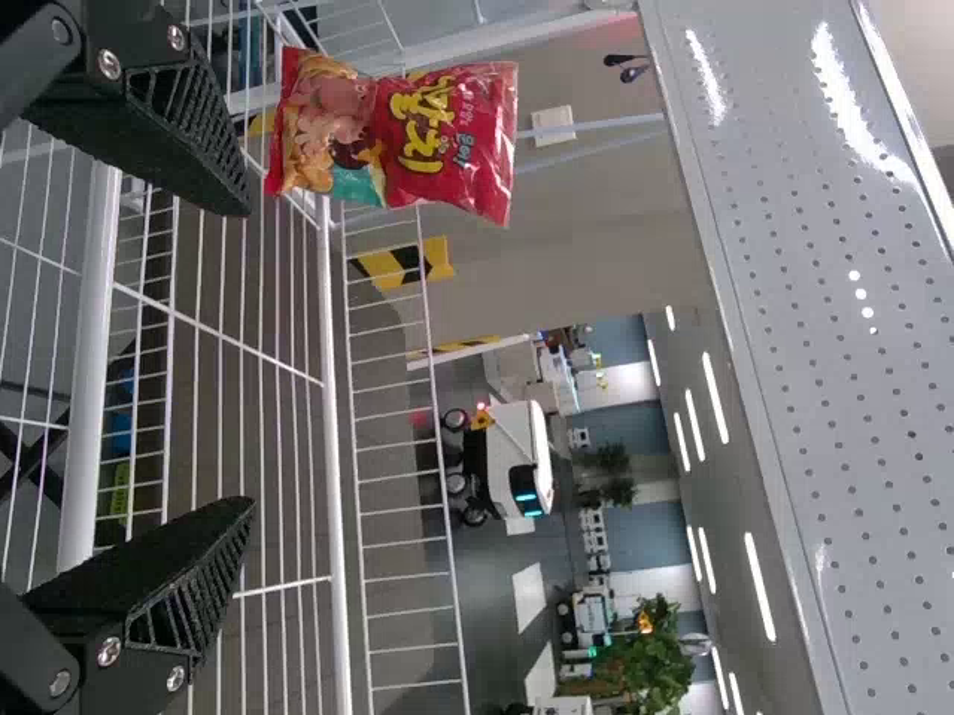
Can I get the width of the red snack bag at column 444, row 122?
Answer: About 0.11m, judging by the image.
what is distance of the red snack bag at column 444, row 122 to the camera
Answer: Estimated at 0.49m.
